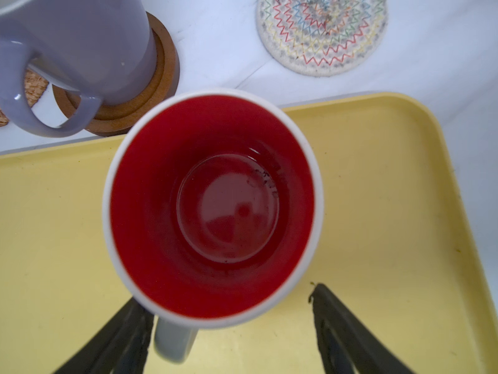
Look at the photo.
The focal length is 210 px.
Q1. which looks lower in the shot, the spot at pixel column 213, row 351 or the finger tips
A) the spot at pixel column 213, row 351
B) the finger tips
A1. A

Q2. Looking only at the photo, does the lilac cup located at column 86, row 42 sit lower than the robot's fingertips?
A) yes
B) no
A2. B

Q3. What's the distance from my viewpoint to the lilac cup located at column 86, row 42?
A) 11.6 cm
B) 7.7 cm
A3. A

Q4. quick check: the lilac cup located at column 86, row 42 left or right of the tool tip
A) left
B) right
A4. A

